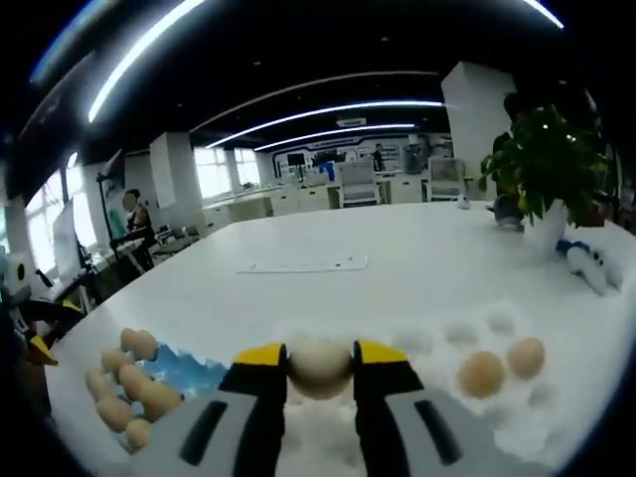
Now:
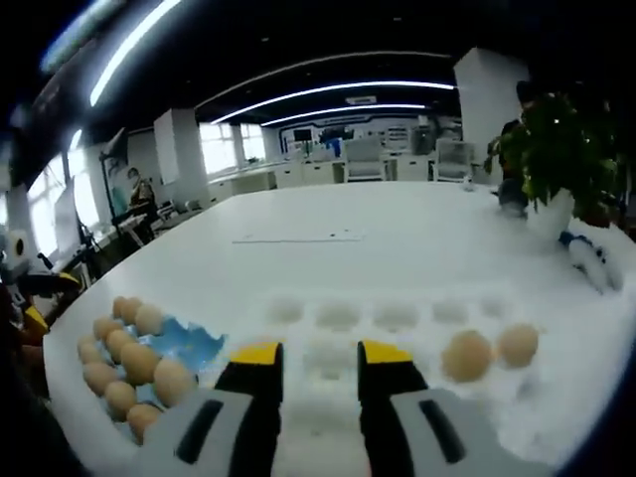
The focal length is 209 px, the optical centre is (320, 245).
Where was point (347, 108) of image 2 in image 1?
[338, 131]
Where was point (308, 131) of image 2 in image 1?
[301, 155]
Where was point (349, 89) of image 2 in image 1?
[339, 112]
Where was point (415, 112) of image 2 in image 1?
[405, 132]
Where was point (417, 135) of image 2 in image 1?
[408, 154]
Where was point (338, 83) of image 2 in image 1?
[328, 106]
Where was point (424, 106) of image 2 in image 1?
[414, 125]
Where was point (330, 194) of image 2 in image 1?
[329, 220]
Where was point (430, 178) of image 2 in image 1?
[424, 197]
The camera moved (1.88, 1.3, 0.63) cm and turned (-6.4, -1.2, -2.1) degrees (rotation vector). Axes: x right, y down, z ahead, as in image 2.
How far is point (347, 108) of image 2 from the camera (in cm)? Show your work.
Match in image 1: (338, 131)
Lens distortion: too large to triangulate
Estimated depth ≈ 528.4 cm
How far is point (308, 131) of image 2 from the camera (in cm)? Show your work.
Match in image 1: (301, 155)
Lens distortion: too large to triangulate
Estimated depth ≈ 517.4 cm
